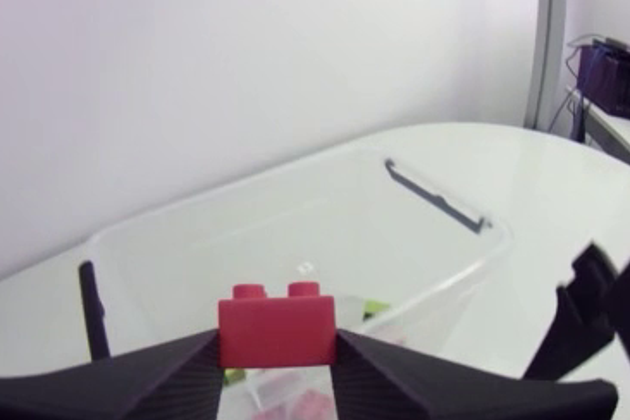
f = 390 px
Prompt: Can I get the width of the red brick @ <277, 327> in centimeters?
Response: Approximately 1.9 centimetres

Prompt: How long is the red brick @ <277, 327> in actual size in centimeters?
Response: Approximately 3.2 centimetres

Prompt: How far from the camera would you say the red brick @ <277, 327> is in centimeters?
Response: Approximately 10.4 centimetres

